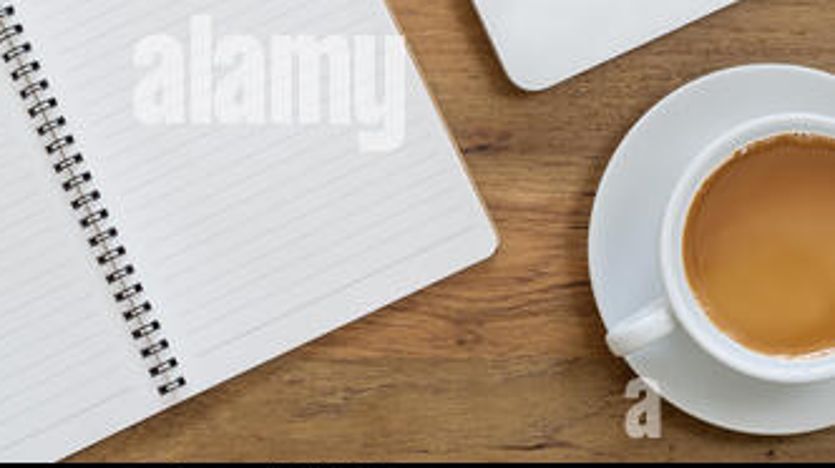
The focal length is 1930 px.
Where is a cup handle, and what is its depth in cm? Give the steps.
Pixel: (640, 328)
Edges: (609, 348), (670, 313)
Size in pixels = √((670 − 609)² + (348 − 313)²) = 70 px
Physical size ≈ 2.8 cm
Distance = focal length × physical size ÷ size in pixels = 1930 × 2.8 ÷ 70 = 77.2 cm
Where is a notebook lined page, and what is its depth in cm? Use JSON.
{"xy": [237, 182], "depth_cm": 82.1}
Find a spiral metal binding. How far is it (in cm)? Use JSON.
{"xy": [71, 172], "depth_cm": 81.7}
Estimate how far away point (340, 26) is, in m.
0.823
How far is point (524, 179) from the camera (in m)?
0.826
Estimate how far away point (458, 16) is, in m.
0.823
